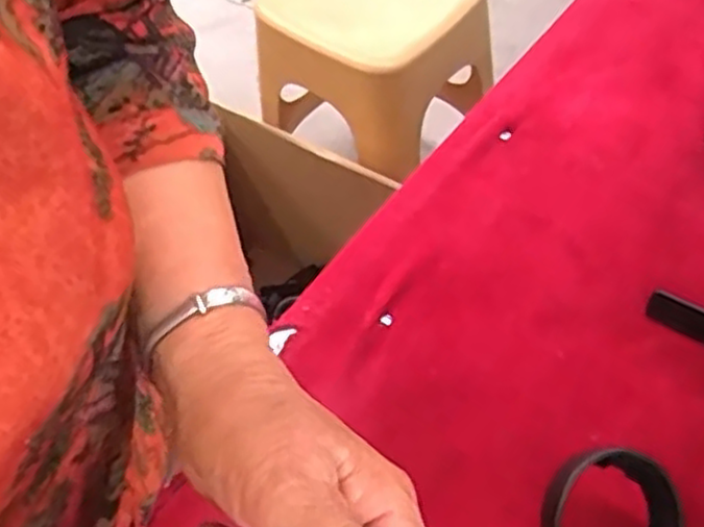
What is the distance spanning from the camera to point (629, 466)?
0.38 meters

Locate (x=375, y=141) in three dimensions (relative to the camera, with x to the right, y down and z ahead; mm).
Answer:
(35, -174, 1053)

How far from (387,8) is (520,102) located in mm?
581

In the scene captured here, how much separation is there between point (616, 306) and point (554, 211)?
88mm

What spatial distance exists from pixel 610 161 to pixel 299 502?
40.8 cm

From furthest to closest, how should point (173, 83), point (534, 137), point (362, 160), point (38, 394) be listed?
point (362, 160) → point (534, 137) → point (173, 83) → point (38, 394)

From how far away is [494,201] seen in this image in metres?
0.54

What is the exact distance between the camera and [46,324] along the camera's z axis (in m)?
0.22

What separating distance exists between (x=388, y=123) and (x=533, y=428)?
2.200ft

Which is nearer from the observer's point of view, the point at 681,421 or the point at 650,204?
the point at 681,421

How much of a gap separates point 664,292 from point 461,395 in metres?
0.14

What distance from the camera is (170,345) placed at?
27.9cm

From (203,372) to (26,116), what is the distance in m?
0.11

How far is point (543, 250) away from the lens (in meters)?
0.51

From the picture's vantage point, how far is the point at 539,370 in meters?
0.46

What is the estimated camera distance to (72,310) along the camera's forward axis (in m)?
0.23

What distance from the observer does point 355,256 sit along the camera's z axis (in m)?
0.52

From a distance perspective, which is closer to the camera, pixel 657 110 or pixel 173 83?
pixel 173 83

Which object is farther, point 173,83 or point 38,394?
point 173,83

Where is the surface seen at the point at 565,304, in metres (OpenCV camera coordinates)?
(0.138, 0.026, 0.477)

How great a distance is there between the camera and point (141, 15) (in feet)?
1.01

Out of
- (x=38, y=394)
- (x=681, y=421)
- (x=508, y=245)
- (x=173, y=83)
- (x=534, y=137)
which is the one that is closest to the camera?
(x=38, y=394)

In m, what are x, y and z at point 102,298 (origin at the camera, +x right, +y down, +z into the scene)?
(-0.076, 0.010, 0.238)
